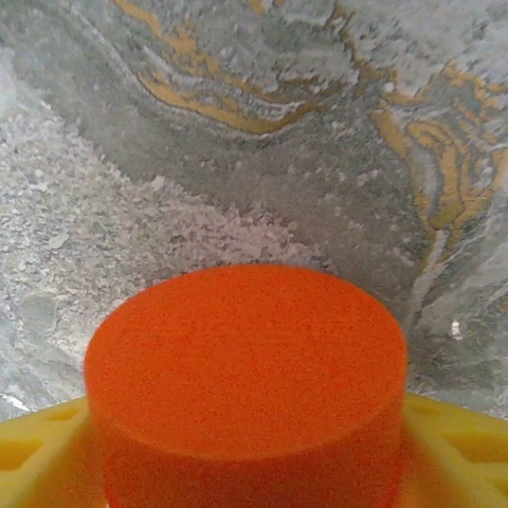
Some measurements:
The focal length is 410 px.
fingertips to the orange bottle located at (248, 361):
3 cm
